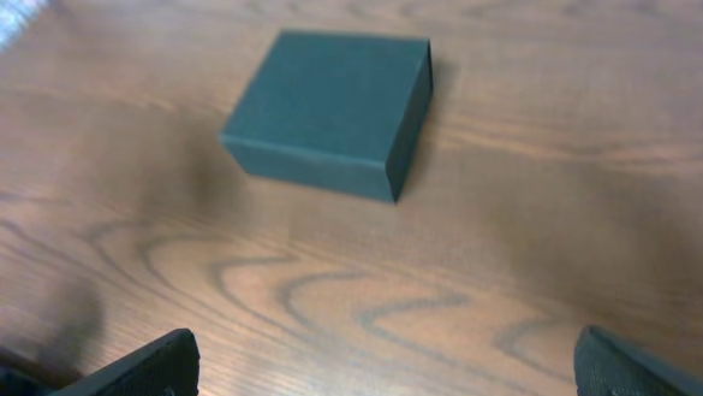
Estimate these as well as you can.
Which way should I jog the tool to line it up with the box located at (321, 131), left or right? Answer in a sentence.
I'd say left.

What distance along the pointing axis separates the jaws from the box located at (321, 131)? (Unit: cm) Answer in a sentence.
It's 34 cm.

